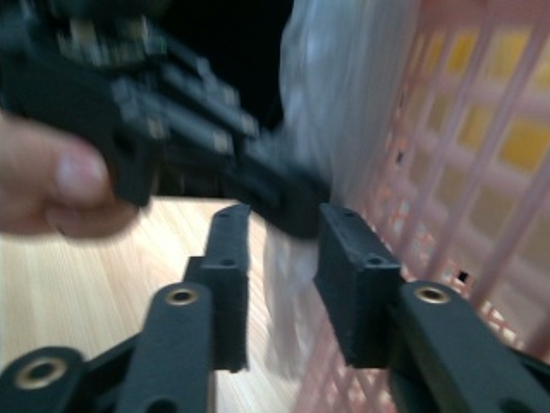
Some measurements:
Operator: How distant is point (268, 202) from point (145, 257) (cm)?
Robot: roughly 29.0 cm
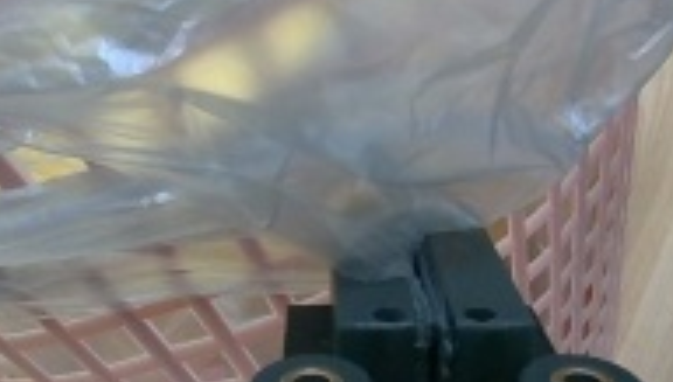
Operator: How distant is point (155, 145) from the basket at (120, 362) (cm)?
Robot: roughly 6.1 cm
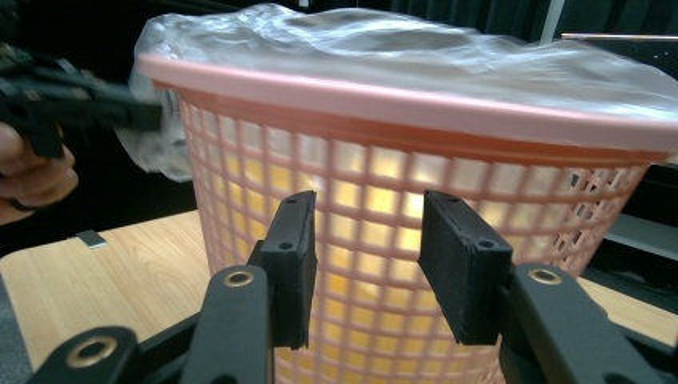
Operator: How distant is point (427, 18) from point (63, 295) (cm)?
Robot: roughly 233.4 cm
